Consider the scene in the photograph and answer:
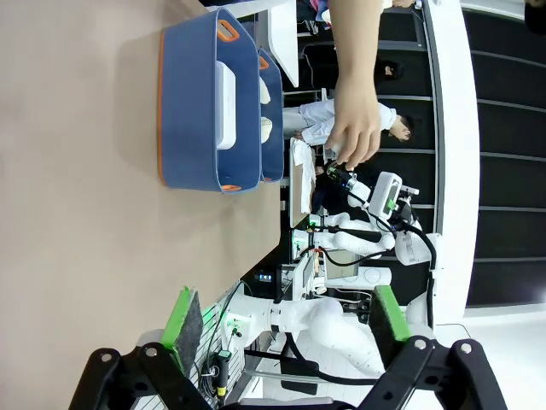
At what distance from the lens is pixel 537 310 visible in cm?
362.2

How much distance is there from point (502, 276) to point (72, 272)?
528.9 centimetres

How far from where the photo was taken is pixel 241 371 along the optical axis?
117.6 centimetres

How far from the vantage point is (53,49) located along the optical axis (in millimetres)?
210

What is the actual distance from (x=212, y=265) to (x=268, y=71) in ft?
1.596

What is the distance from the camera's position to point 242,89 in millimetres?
570

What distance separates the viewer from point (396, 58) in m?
4.472

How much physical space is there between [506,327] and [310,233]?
12.429 feet

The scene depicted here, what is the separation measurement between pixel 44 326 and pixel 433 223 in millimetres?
4995

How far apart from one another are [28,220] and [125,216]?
14.4 centimetres

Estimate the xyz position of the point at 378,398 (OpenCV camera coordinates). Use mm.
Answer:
(31, 56, 83)

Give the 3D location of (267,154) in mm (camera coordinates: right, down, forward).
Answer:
(-30, -174, 787)

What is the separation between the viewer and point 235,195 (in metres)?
0.715

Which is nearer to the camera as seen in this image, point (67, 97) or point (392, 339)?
point (392, 339)

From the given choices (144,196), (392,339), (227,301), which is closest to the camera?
(392,339)

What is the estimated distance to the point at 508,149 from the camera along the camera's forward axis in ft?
12.024

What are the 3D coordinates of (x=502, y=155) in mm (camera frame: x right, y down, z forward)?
(3368, -980, 3710)

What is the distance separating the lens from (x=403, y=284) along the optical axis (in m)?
4.673

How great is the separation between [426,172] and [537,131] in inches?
80.81

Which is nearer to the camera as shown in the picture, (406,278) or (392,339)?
(392,339)

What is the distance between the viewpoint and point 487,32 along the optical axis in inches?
135.81

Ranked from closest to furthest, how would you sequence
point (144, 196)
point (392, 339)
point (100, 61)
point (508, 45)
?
point (392, 339), point (100, 61), point (144, 196), point (508, 45)

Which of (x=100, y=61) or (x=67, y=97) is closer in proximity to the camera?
(x=67, y=97)
